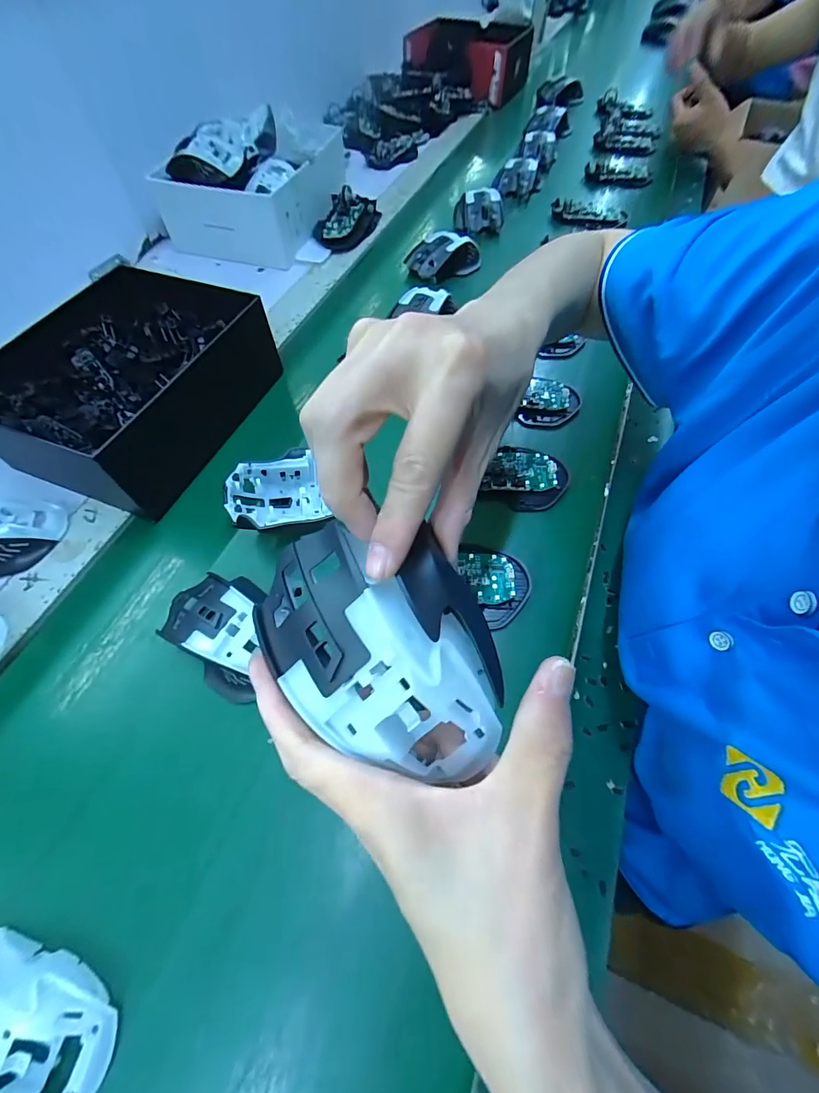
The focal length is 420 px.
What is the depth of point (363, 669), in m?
0.146
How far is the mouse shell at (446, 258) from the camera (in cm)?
58.5
